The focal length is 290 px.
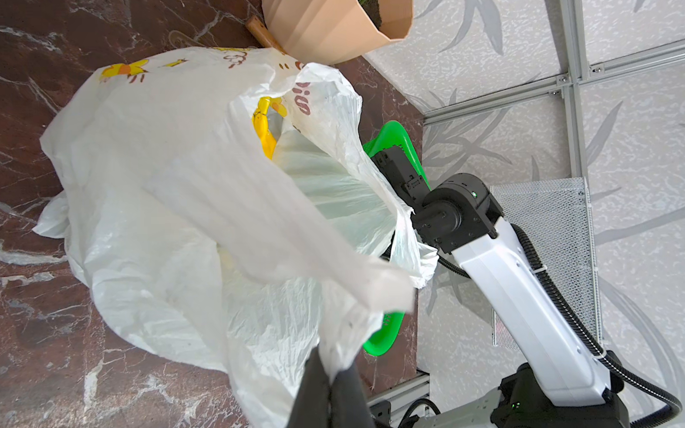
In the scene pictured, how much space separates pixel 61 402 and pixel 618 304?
919 millimetres

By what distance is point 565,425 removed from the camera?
31.9cm

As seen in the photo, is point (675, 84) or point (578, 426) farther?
point (675, 84)

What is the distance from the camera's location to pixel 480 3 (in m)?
0.573

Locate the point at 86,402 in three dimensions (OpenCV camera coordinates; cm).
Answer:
(-25.3, 17.3, 28.9)

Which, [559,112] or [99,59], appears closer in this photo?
[99,59]

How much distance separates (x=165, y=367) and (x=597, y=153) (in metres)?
0.926

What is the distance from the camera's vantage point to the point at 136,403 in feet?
1.056

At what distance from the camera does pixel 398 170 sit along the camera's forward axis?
0.365m

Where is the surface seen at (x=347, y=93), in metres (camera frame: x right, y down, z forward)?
(0.003, -0.072, 0.181)

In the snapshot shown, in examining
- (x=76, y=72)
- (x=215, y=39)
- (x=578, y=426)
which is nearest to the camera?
(x=76, y=72)

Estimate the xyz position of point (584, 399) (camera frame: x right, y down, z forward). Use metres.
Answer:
(0.241, 0.172, 0.314)

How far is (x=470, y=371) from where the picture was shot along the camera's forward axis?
79.5 centimetres

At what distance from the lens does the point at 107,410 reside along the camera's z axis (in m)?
0.302

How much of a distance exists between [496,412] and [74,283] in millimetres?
496

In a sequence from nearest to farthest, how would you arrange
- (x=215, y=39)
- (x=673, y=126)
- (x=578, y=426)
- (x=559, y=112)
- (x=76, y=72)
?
(x=76, y=72) < (x=578, y=426) < (x=215, y=39) < (x=673, y=126) < (x=559, y=112)

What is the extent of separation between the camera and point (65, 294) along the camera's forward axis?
27.7 cm

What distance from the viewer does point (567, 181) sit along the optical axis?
0.669 m

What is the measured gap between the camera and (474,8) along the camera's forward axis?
0.582 m

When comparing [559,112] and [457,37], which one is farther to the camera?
[559,112]

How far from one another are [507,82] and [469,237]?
0.665m

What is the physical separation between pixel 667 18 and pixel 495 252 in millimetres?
665

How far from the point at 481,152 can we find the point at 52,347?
0.944 meters
